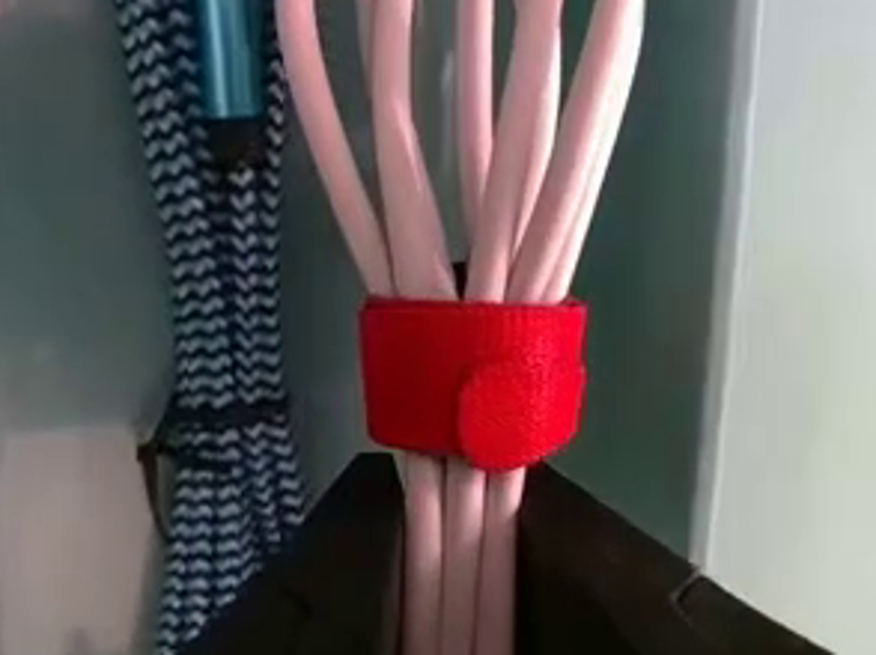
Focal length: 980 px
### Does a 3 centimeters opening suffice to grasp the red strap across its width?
yes

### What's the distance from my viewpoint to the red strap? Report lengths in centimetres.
I'd say 8.3 centimeters.

